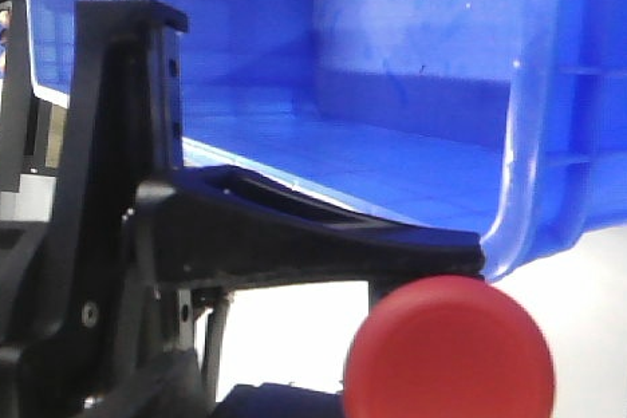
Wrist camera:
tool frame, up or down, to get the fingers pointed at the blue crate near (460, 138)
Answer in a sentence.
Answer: In the end effector's frame, pointing straight at the blue crate near (460, 138) requires the gripper to move down.
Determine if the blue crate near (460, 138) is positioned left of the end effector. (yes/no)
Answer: No.
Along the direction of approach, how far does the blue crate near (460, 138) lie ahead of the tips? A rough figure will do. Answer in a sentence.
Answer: The fingertips would come level with the blue crate near (460, 138) after a forward move of 34 centimetres.
